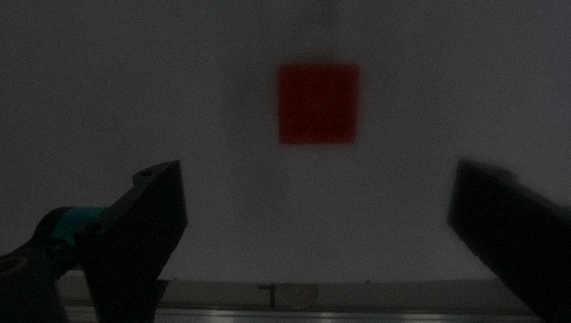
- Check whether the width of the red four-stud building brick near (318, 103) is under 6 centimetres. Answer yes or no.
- Yes.
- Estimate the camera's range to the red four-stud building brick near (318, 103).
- 11.6 centimetres.
